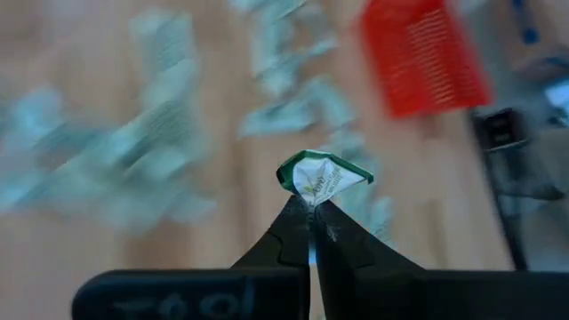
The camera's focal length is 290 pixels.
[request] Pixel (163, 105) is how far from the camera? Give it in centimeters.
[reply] 21.0
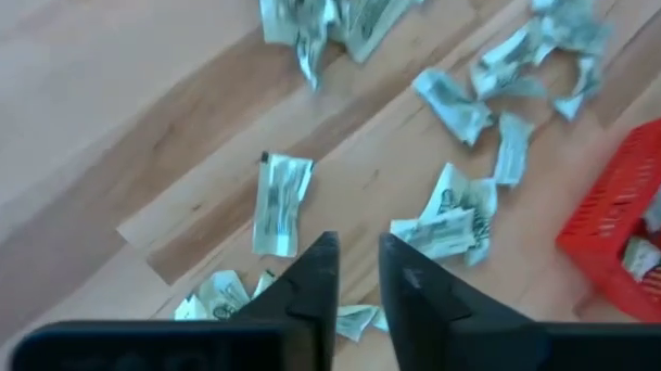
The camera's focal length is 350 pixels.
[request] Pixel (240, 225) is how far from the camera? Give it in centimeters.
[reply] 21.0
